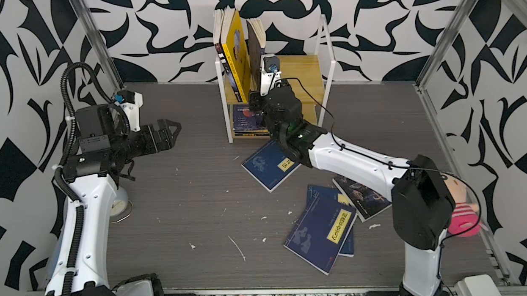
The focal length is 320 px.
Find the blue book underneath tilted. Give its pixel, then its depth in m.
(333, 195), 0.937 m
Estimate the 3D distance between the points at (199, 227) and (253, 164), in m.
0.247
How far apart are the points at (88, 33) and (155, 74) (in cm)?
27.3
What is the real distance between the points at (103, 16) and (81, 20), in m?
0.064
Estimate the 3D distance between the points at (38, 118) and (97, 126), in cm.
39.2
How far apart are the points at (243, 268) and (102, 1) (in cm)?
91.0
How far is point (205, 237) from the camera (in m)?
0.875
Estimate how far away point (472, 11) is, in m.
1.017
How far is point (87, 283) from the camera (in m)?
0.400
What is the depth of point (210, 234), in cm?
87.7
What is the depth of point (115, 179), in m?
0.555
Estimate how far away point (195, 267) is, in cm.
83.7
